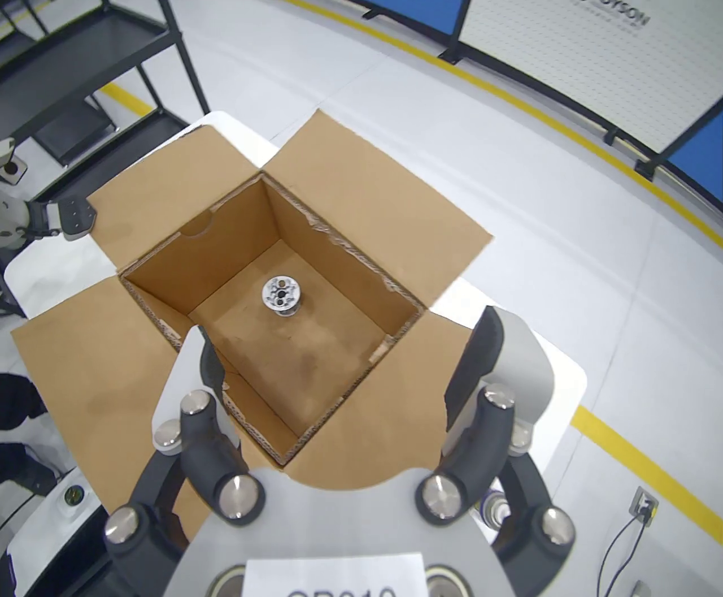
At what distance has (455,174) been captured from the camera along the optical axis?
1.43 m

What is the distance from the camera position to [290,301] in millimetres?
427

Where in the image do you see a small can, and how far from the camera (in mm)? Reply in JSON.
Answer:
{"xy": [493, 509], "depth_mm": 319}

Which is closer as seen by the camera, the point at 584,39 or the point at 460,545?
the point at 460,545

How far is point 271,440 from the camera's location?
311mm

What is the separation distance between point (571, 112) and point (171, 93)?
258.1cm

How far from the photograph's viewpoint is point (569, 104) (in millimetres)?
1608

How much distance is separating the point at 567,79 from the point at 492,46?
521 mm

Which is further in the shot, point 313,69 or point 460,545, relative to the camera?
point 313,69

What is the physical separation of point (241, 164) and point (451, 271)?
325 millimetres

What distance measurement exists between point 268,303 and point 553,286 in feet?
4.45

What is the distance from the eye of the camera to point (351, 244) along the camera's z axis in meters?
0.35

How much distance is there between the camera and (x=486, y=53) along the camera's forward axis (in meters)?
1.67

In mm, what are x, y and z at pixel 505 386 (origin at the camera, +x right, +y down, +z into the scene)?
(44, 23, 79)

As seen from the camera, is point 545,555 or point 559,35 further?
point 559,35

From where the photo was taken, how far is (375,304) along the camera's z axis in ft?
1.36

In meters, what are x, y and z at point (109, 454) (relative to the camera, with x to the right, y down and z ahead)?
(-0.222, 0.133, 0.244)

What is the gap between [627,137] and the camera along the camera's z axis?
4.999 feet
